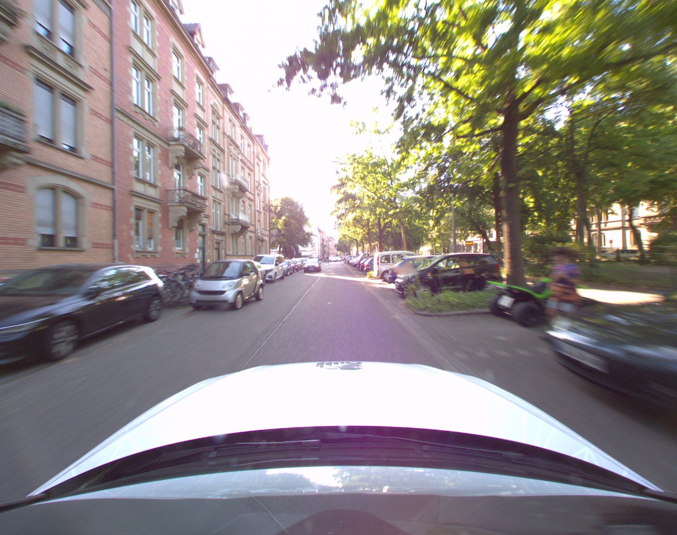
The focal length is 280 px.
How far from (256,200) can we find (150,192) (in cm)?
1948

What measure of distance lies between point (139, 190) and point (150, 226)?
2.00 meters

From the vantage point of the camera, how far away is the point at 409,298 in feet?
28.1

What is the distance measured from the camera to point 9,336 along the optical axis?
389 centimetres

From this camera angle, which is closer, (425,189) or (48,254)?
(48,254)

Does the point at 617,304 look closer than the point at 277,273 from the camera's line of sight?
Yes

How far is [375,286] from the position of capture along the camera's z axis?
14.3 m

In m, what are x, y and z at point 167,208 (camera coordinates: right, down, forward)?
(-10.14, -3.49, 16.47)

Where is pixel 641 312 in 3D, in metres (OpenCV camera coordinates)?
(3.14, 0.46, 2.98)

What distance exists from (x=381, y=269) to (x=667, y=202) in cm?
2925

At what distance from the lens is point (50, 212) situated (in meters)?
9.88

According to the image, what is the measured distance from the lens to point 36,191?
929 cm

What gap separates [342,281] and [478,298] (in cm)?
1098

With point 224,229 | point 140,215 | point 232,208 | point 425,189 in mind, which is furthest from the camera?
point 232,208

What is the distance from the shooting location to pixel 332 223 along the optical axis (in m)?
44.0

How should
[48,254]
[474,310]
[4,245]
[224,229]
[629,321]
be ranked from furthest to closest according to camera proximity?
1. [224,229]
2. [48,254]
3. [4,245]
4. [474,310]
5. [629,321]

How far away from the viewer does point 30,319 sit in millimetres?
4134

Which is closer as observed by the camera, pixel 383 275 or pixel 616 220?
pixel 383 275

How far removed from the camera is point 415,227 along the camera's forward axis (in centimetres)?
4841

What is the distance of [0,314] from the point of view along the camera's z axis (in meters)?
4.00

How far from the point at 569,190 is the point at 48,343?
2370 centimetres

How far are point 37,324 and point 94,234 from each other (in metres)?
9.47

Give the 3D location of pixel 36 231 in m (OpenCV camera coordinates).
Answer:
(-10.09, -1.20, 9.26)
